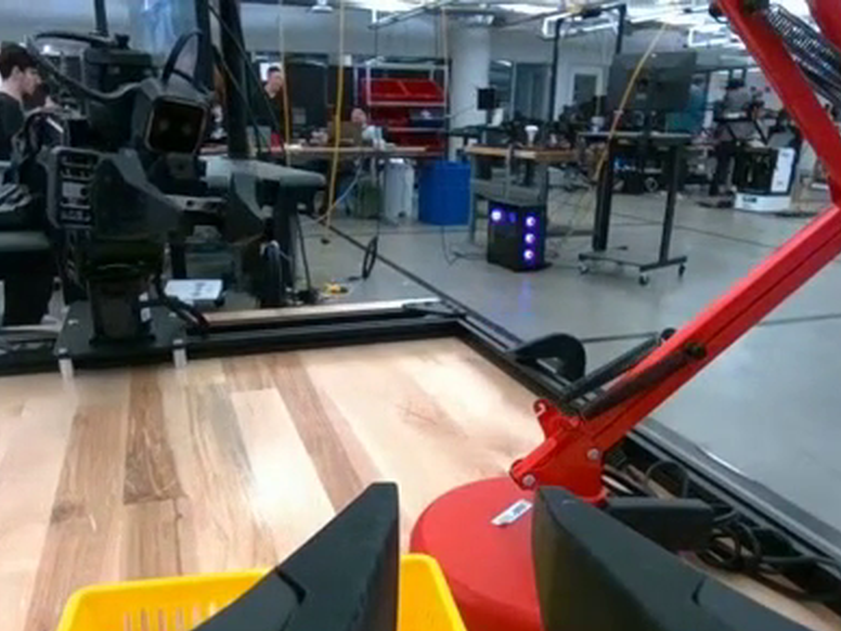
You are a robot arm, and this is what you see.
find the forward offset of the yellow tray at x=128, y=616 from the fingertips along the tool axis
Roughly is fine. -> Roughly 15 centimeters
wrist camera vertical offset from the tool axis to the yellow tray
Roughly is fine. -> 13 centimeters down
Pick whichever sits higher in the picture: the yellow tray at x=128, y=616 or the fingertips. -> The fingertips
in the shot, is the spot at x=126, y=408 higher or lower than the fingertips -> Higher
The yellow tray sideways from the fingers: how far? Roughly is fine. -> 13 centimeters to the left
